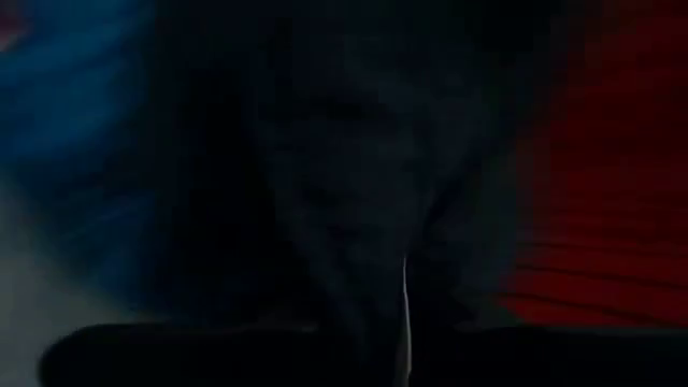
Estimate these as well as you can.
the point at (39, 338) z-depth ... 5.6 inches
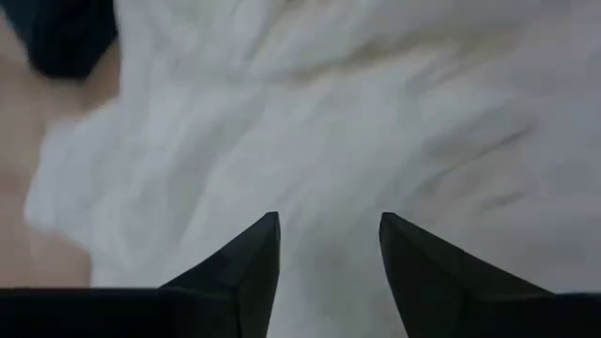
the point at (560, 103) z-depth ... 5.5 inches
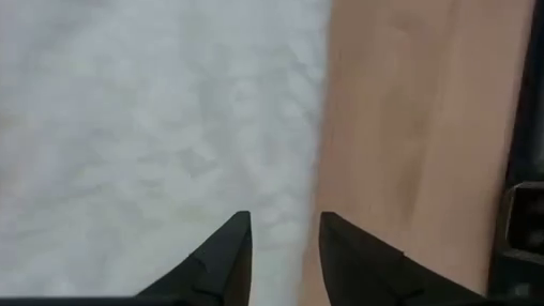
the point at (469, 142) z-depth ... 9.1 inches
